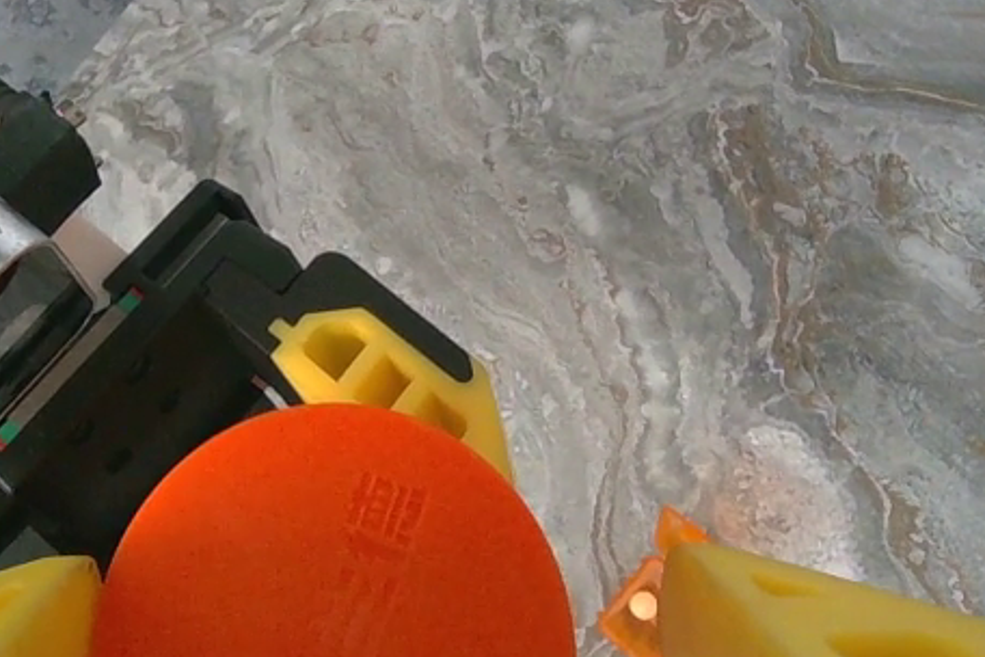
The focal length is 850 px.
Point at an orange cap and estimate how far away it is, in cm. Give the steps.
Pixel: (333, 614)
Edges: (102, 596), (564, 596)
Size in pixels = 564 - 102 = 462 px
True size: about 4.6 cm
Depth = focal length * true size / size in pixels = 850 * 4.6 / 462 = 8.5 cm
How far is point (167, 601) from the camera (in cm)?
8.3
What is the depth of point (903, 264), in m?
0.360
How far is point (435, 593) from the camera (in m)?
0.083
